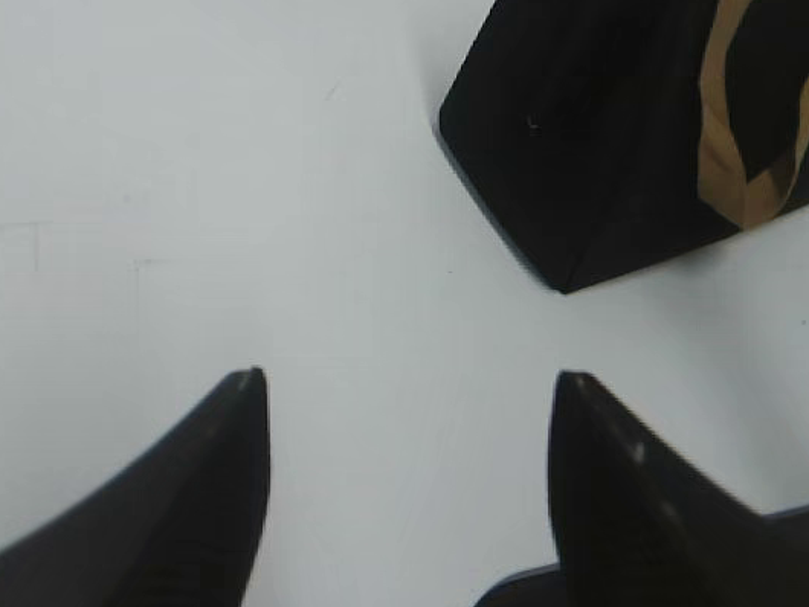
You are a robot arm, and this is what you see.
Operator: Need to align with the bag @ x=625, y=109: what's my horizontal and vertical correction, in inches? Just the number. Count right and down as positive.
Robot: +4.0, -0.1
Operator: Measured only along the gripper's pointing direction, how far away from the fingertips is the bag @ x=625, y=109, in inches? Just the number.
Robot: 9.6
